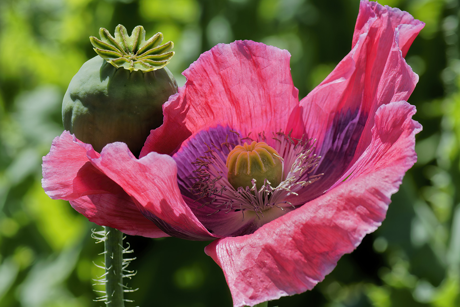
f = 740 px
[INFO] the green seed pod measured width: 3.1 centimeters.
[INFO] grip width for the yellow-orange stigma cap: 1.6 centimeters.
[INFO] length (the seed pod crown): 2.1 centimeters.
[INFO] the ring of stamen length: 3.9 centimeters.
